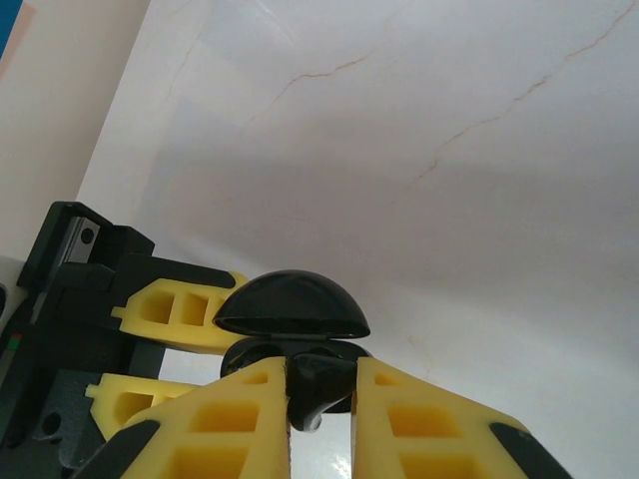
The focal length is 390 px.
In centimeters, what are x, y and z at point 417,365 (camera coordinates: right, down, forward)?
(5.2, 6.5, 19.8)

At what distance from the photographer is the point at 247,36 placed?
0.388 meters

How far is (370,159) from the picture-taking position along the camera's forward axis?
25.1 cm

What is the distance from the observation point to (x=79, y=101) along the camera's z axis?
2.039 ft

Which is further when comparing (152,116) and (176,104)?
(152,116)

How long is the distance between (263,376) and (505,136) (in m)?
0.180

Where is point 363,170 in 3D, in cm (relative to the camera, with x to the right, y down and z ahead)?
(3.1, -4.4, 25.3)

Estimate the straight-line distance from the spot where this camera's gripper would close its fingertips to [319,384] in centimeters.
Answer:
1.0

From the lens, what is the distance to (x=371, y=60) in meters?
0.273

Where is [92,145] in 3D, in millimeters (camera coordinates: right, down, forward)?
(-373, -155, 647)

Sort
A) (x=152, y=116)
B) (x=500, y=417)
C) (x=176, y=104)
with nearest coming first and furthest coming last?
(x=500, y=417)
(x=176, y=104)
(x=152, y=116)

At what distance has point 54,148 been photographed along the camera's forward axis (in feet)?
1.999

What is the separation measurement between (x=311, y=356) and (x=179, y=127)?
1.322 feet

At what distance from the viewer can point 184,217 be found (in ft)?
1.232

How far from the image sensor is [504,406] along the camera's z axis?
0.556 feet

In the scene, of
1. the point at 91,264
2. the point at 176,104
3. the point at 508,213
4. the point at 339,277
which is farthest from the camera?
the point at 176,104

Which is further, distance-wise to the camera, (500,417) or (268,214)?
(268,214)

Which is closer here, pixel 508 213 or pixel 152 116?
pixel 508 213

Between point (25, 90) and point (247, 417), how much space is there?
0.696 metres

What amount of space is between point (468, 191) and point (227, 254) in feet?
0.639

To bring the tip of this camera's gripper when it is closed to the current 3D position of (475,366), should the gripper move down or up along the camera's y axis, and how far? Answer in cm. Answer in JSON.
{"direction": "down", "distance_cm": 2.6}

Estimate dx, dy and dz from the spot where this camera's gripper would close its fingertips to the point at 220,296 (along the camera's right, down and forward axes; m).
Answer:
(-0.034, -0.014, 0.038)

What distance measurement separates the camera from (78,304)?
0.414 feet

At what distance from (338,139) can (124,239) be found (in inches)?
6.40

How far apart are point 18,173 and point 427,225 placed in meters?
0.636

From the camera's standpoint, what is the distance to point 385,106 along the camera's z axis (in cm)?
25.4

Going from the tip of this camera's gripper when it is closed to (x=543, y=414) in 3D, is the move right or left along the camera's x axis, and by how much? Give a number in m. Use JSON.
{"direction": "right", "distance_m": 0.092}
